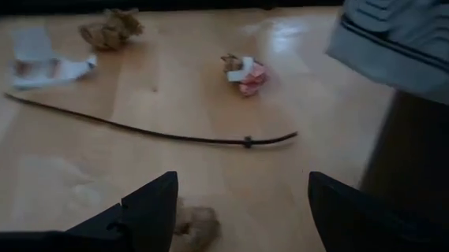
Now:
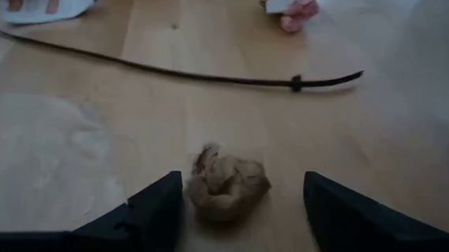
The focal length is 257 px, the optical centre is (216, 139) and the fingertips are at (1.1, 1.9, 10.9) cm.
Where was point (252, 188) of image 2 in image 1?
[206, 229]
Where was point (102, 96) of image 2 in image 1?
[95, 154]
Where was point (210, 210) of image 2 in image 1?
[175, 245]
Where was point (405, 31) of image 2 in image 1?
[337, 95]
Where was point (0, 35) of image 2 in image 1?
[8, 98]
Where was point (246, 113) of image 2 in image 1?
[208, 167]
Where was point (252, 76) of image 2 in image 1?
[215, 136]
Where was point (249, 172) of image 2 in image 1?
[202, 218]
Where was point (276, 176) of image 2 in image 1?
[227, 219]
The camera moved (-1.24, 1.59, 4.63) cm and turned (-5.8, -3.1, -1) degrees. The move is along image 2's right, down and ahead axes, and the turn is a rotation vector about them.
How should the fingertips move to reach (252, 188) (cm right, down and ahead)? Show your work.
In image 1: (206, 229)
Lens distortion: small
Without the rotation = (206, 229) rotated by (5.8, 3.1, 1) degrees = (219, 201)
Parallax in x = 219 - 252 = -33 px
Pixels from centre = 219 - 216 = 3 px
Depth = (focal length × move right - pixels from centre × move ahead) / parallax = (257 × (-1.24) - 3 × 4.63) / (-33) = (-318.68 - 13.89) / (-33) = -332.57 / (-33) = 10.1 cm
Right of the camera = (x - centre x) × depth / focal length = (252 - 216) × 10.1 / 257 = 1.4 cm
Down from the camera = (y - centre y) × depth / focal length = (188 - 139) × 10.1 / 257 = 1.9 cm
From the fingertips = (right, down, depth) - fingertips = (1.4, 1.9, 10.1) - (1.1, 1.9, 10.9) = (0.3, 0.0, -0.8) cm
Would the fingertips close on that exact spot? yes
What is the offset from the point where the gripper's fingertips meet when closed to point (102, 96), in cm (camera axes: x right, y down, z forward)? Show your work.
In image 1: (95, 154)
Lens distortion: small
Without the rotation = (95, 154) rotated by (5.8, 3.1, 1) degrees = (112, 126)
Parallax in y = 126 - 96 = 30 px
Pixels from centre = 126 - 139 = -13 px
Depth = (focal length × move down - pixels from centre × move ahead) / parallax = (257 × 1.59 - (-13) × 4.63) / 30 = (408.63 - (-60.19)) / 30 = 468.82 / 30 = 15.6 cm
Right of the camera = (x - centre x) × depth / focal length = (102 - 216) × 15.6 / 257 = -6.9 cm
Down from the camera = (y - centre y) × depth / focal length = (96 - 139) × 15.6 / 257 = -2.6 cm
From the fingertips = (right, down, depth) - fingertips = (-6.9, -2.6, 15.6) - (1.1, 1.9, 10.9) = (-8.0, -4.5, 4.7) cm
Would the fingertips close on that exact spot? no
